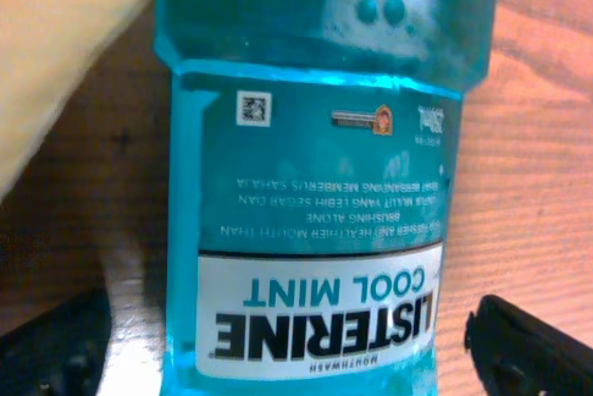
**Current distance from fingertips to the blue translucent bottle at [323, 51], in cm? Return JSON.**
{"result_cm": 6.2}

